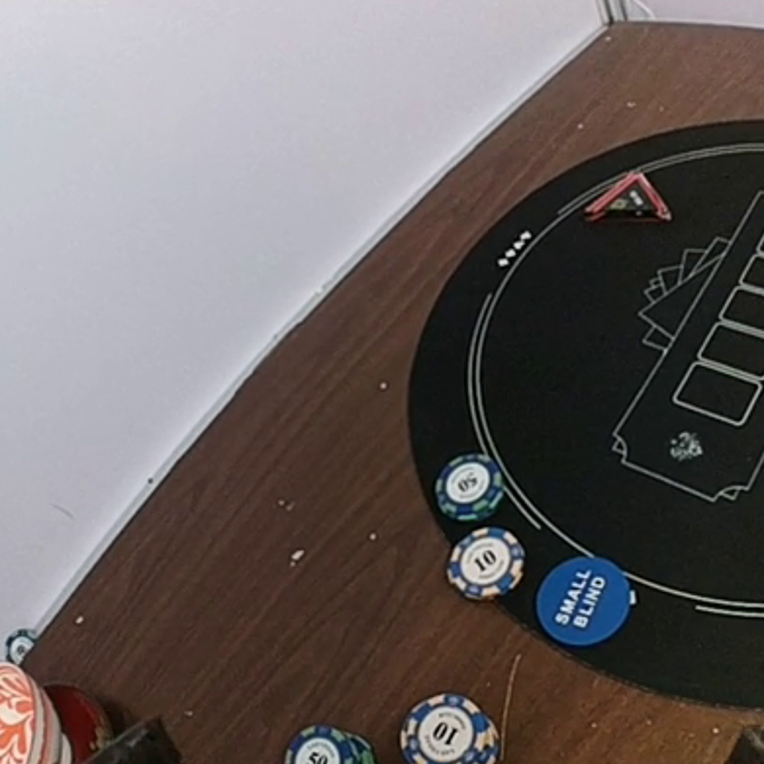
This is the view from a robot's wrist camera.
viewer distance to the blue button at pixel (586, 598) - 32.1 cm
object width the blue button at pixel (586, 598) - 4.8 cm
